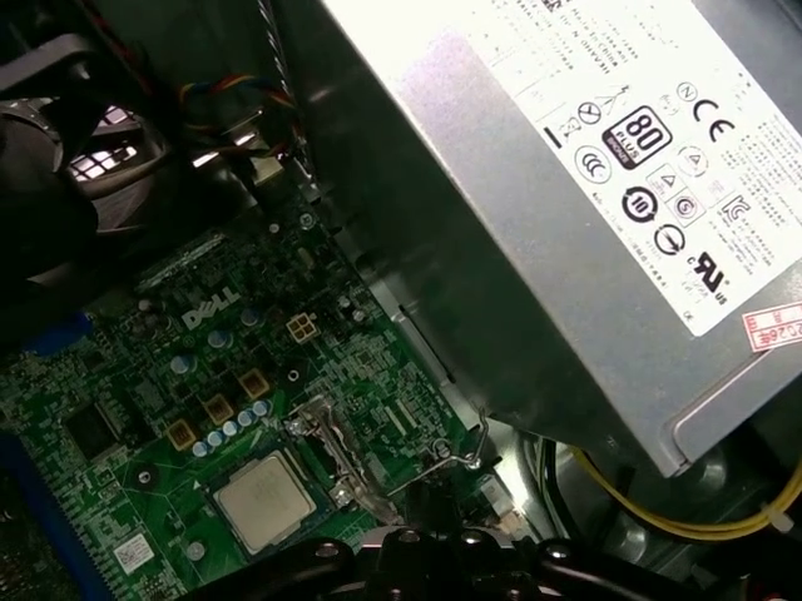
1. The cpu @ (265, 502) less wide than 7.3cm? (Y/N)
Y.
